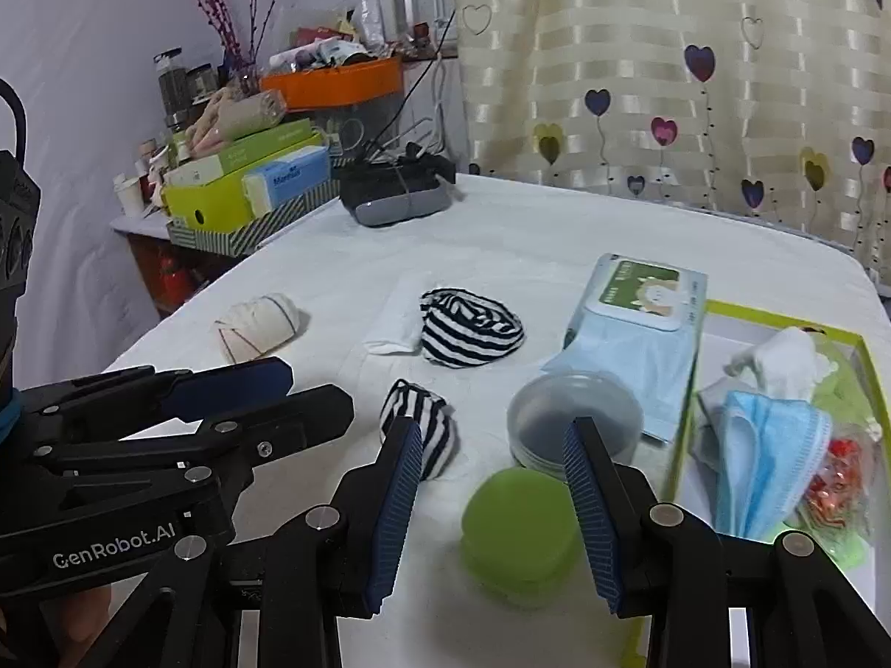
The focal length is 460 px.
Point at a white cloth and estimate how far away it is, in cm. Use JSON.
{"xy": [784, 365], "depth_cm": 24.2}
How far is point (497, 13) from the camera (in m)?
0.59
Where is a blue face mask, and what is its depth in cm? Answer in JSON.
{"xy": [771, 441], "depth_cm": 17.5}
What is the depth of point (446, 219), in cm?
57.1
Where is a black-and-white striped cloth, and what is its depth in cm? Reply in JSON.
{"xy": [469, 328], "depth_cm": 32.8}
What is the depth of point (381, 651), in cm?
17.3
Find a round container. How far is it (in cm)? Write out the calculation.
Pixel: (547, 405)
Endpoints: (507, 426), (642, 426)
Size in the image = 642 - 507 = 135 px
Real size: about 6.8 cm
Distance = focal length * real size / size in the image = 460 * 6.8 / 135 = 23.2 cm
